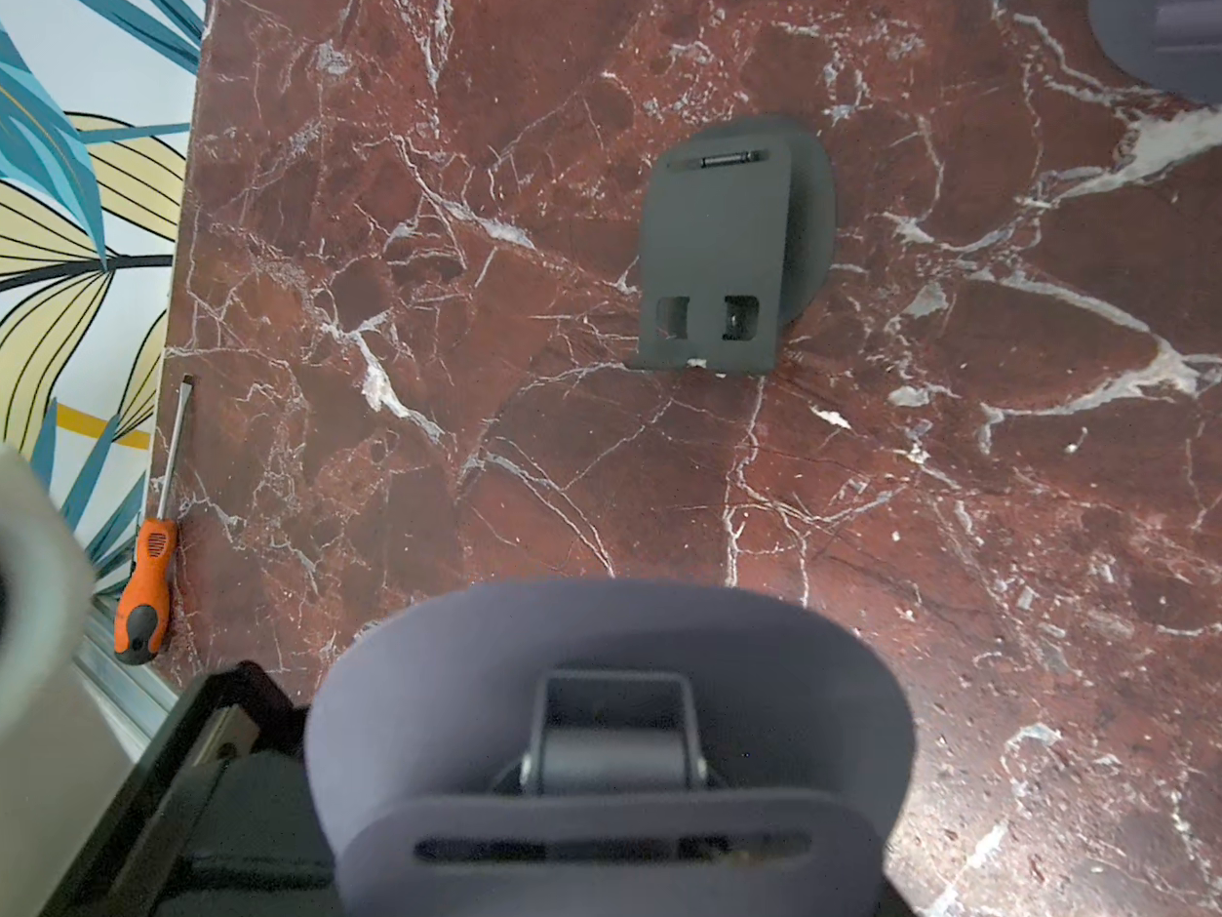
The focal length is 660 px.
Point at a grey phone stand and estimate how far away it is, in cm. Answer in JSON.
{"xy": [743, 201], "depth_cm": 24.7}
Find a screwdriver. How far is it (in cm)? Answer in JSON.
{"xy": [145, 595], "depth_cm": 47.1}
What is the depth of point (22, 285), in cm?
46.8
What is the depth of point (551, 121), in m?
0.311
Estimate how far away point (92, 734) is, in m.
0.120
